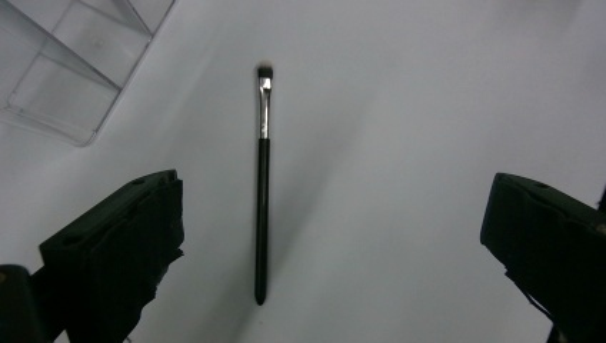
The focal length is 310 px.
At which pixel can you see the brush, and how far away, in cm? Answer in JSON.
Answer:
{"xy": [262, 186], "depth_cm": 19.7}

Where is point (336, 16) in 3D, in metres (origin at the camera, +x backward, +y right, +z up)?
(-0.218, 0.024, 0.110)

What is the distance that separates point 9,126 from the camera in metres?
0.190

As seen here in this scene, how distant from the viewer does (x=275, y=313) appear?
0.191 meters

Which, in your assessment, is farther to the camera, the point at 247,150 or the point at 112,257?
the point at 247,150

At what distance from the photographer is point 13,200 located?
0.184 m

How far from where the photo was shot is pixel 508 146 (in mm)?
219

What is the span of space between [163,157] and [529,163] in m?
0.250

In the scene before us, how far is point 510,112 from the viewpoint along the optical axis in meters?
0.222

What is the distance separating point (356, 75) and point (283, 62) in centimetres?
5.1

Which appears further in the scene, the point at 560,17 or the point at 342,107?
the point at 560,17

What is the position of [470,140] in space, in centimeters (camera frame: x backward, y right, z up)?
(-21.7, 11.8, 2.2)

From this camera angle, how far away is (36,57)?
7.41 inches

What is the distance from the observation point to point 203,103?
20.2 cm

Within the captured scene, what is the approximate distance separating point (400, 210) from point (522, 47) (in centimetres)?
15.5

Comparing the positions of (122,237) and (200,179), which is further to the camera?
(200,179)

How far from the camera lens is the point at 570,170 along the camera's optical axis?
0.728 ft

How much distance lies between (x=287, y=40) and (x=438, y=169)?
0.136 metres
